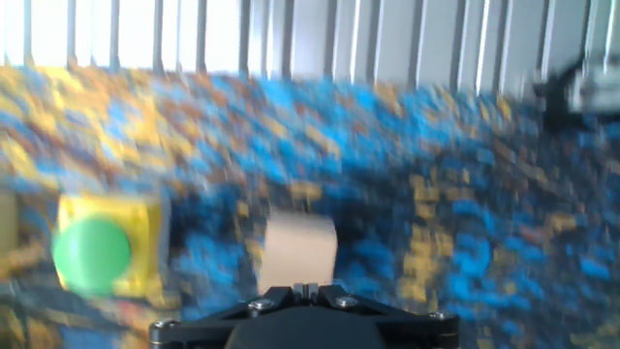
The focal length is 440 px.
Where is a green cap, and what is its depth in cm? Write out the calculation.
Pixel: (91, 253)
Edges: (59, 234), (121, 274)
Size in the image = sqrt((121 - 59)^2 + (274 - 234)^2) = 74 px
Physical size: about 5.6 cm
Depth = focal length * physical size / size in the image = 440 * 5.6 / 74 = 33.3 cm
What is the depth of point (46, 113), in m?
0.410
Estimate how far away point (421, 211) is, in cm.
42.6
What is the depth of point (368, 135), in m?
0.417
